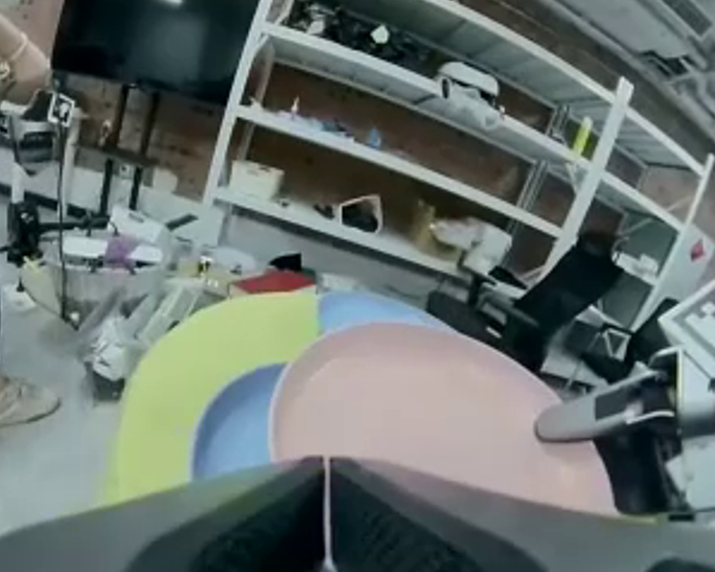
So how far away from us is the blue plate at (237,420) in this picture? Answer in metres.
0.246 metres

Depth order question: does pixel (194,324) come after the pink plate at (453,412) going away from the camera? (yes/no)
yes

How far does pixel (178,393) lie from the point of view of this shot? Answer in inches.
10.6 inches

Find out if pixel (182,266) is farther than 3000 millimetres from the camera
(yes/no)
no

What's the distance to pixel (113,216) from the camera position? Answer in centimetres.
133.7 centimetres

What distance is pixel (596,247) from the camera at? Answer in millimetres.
1524 millimetres

